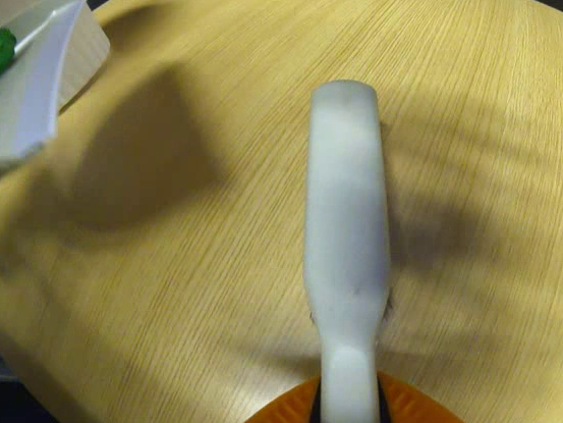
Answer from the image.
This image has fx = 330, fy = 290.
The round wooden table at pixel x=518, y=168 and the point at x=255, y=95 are 18 centimeters apart.
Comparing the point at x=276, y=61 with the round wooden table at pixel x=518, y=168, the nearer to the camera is the round wooden table at pixel x=518, y=168.
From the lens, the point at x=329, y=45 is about 22 centimeters away.
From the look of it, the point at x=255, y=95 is 22 centimeters from the camera.
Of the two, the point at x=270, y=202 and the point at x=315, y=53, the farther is the point at x=315, y=53.
